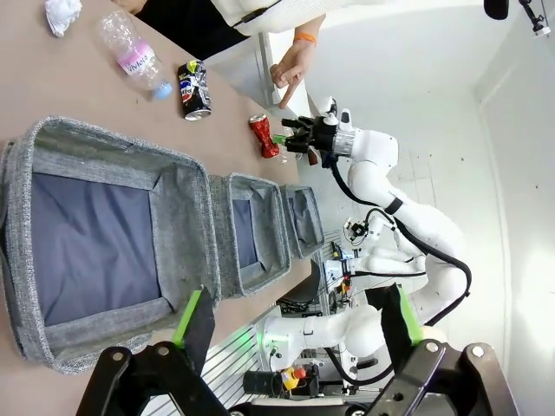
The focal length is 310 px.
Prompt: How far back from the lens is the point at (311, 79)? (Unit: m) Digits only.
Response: 2.95

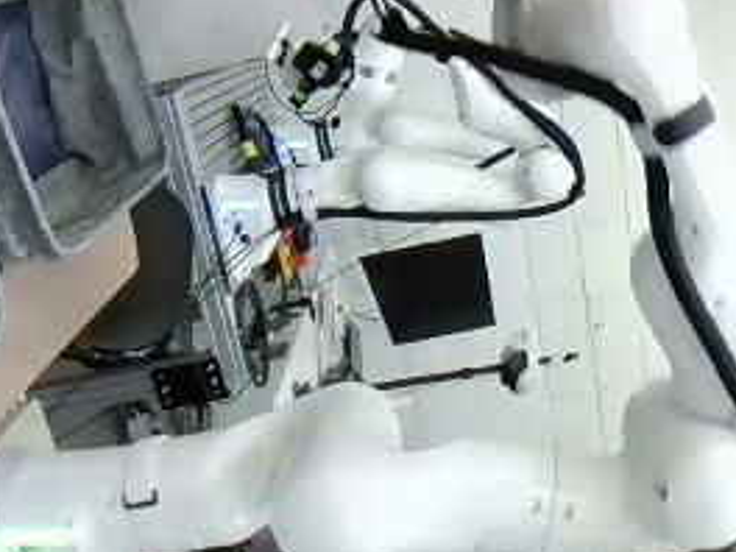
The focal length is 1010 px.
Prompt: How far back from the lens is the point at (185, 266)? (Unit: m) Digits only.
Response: 1.69

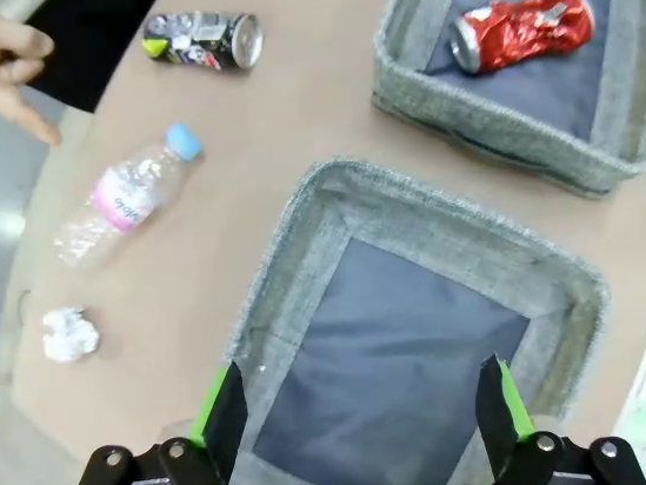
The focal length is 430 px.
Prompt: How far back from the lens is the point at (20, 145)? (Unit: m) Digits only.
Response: 1.51

